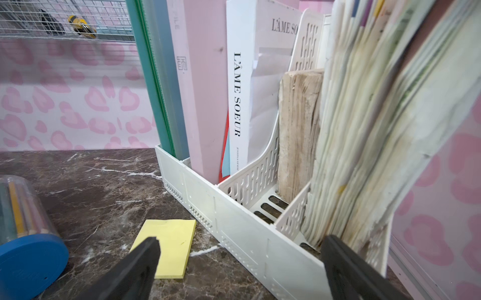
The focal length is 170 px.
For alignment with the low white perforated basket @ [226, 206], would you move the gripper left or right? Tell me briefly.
From what I can see, left.
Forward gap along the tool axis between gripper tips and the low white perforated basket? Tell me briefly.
Around 0.085m to go.
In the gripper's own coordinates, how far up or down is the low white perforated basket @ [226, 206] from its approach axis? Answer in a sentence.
Go 0.054m down.
